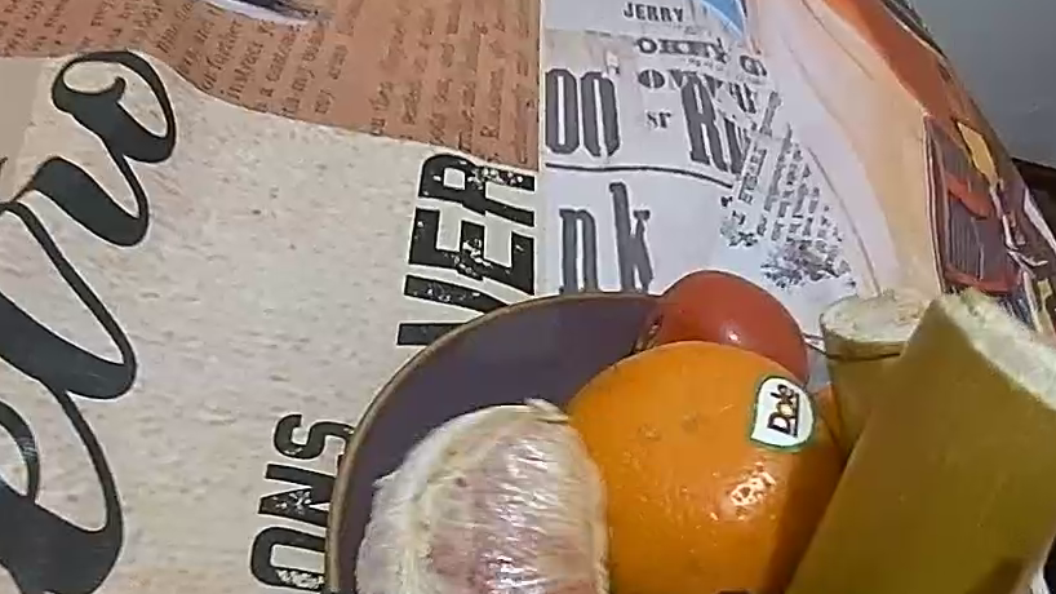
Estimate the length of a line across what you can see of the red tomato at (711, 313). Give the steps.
Physical span ~ 4.1 cm
Opposite edges: (659, 299), (805, 340)
Apparent span = sqrt((805 - 659)**2 + (340 - 299)**2) = 152 px
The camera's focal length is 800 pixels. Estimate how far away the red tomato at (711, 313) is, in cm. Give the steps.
Depth = focal length * physical span / apparent span = 800 * 4.1 / 152 = 21.6 cm
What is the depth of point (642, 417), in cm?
15.3
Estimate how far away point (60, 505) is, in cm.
15.6
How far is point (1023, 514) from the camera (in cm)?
9.5
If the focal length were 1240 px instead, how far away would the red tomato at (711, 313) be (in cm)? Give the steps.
Depth = focal length * physical span / apparent span = 1240 * 4.1 / 152 = 33.4 cm
